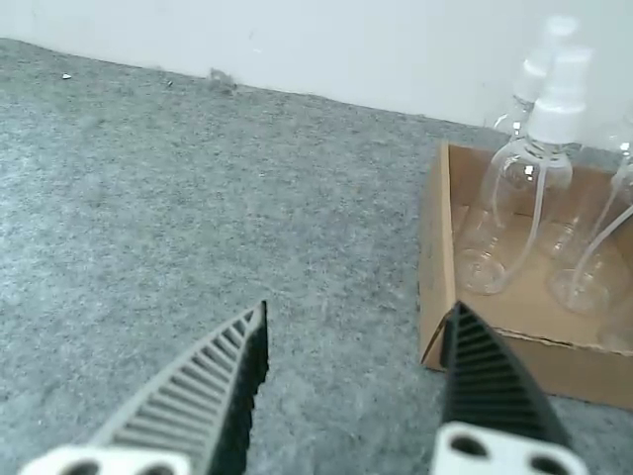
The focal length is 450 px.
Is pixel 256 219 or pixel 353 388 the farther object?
pixel 256 219

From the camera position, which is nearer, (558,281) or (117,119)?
(558,281)

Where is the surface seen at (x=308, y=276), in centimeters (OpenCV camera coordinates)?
(-0.4, 2.6, 31.3)

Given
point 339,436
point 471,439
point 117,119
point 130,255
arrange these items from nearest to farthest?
point 471,439 < point 339,436 < point 130,255 < point 117,119

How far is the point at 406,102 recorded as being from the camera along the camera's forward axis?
53.5 cm

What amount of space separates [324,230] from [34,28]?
1.616 ft

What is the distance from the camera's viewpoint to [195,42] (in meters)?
0.535

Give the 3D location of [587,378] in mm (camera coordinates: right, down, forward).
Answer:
(150, 76, 245)

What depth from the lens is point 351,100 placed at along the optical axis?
544 millimetres

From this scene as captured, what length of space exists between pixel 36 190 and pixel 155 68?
269 millimetres

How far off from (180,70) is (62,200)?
27.6 centimetres

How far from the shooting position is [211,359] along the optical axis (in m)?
0.099

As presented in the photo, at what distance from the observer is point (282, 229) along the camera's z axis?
0.346m

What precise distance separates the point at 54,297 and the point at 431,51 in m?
0.431

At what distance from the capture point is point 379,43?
495mm

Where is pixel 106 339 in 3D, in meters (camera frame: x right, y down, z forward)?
(-0.124, 0.060, 0.267)

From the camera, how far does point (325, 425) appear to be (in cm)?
23.3

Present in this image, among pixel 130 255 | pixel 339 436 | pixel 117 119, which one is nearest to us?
pixel 339 436

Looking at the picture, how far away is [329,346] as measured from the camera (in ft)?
0.879

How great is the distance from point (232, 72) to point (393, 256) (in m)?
0.344

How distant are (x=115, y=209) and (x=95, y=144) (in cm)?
9.8

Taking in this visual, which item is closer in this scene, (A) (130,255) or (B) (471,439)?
(B) (471,439)

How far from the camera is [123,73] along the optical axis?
510mm
